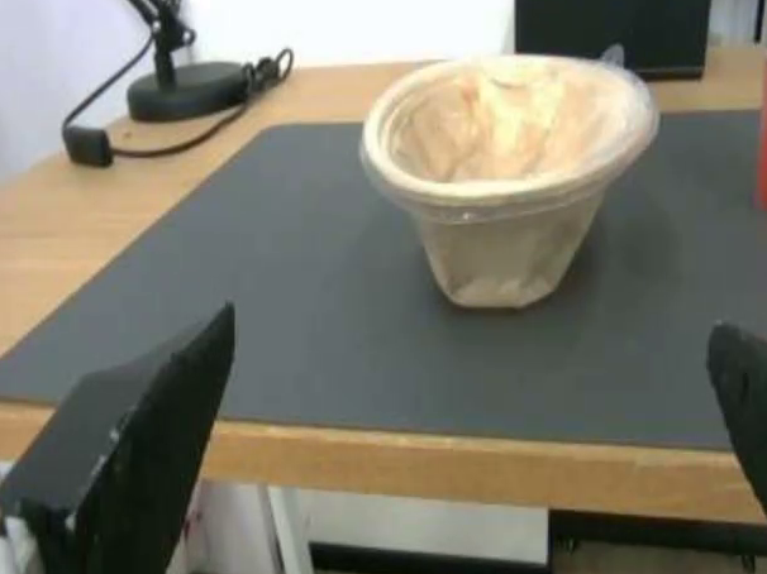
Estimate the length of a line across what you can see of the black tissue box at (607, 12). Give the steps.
Actual span ≈ 19.0 cm
Endpoints: (515, 12), (709, 12)
Apparent span = 709 - 515 = 194 px
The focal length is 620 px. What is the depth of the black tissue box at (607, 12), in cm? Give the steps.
Distance from the camera = focal length * actual span / apparent span = 620 * 19.0 / 194 = 60.7 cm
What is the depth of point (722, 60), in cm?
66.6
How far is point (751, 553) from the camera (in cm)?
112.5
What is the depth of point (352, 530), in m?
1.165
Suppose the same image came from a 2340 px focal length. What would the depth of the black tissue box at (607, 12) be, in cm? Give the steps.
Distance from the camera = focal length * actual span / apparent span = 2340 * 19.0 / 194 = 229.2 cm
